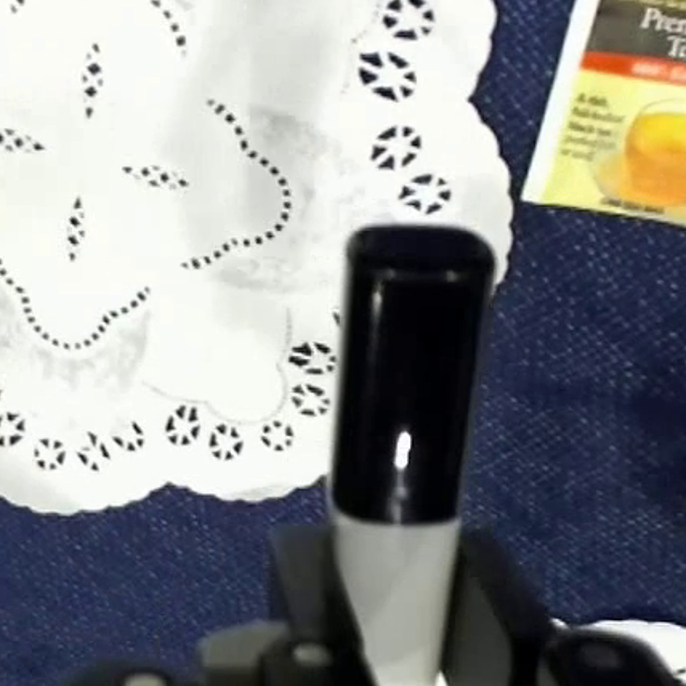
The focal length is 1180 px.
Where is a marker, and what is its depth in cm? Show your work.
Location: (420, 268)
Edge pixels: (331, 477), (460, 487)
Size in pixels = sqrt((460 - 331)^2 + (487 - 477)^2) = 129 px
Real size: about 1.7 cm
Distance from the camera = focal length * real size / size in pixels = 1180 * 1.7 / 129 = 15.6 cm
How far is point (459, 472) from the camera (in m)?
0.16
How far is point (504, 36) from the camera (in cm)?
30.3
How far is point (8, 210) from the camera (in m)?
0.36
